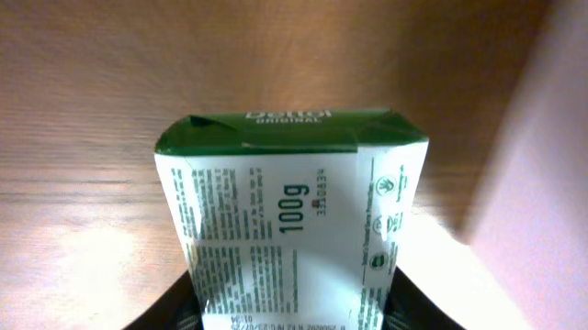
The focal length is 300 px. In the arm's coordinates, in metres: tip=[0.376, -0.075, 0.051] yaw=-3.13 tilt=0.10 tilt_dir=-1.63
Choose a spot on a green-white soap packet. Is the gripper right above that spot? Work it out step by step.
Green-white soap packet: at (294, 220)
Spot straight below the gripper: (293, 271)
Offset right in the image: about -0.001 m
Offset up in the image: about 0.032 m
Image right, in the arm's axes = (cos(yaw), sin(yaw)) = (cos(-3.13), sin(-3.13)) = (-1.000, -0.012)
Image up, in the arm's axes = (-sin(yaw), cos(yaw)) = (0.012, -1.000)
Move = offset right * image right + offset up * image up = -0.001 * (-1.000, -0.012) + 0.032 * (0.012, -1.000) = (0.001, -0.032) m
New position = tip + move = (0.376, -0.075) + (0.001, -0.032) = (0.377, -0.107) m
Length of the move = sqrt(0.001^2 + (-0.032)^2) = 0.032 m
Lined up (within 0.02 m)? 0.032 >= 0.02, so no
